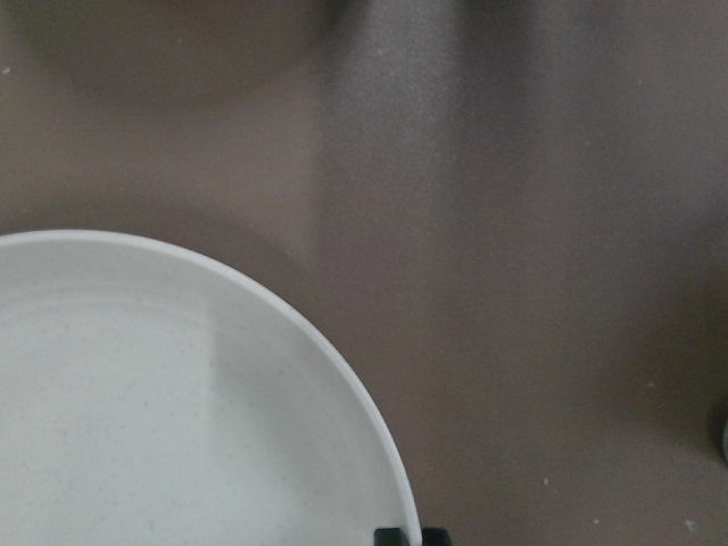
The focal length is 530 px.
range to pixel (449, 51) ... 17.3 centimetres
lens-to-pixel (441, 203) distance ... 17.0 centimetres
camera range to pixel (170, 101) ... 17.9 centimetres
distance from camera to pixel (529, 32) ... 17.1 centimetres
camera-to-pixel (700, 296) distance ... 16.2 centimetres
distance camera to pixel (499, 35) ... 17.2 centimetres
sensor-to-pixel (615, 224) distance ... 16.5 centimetres
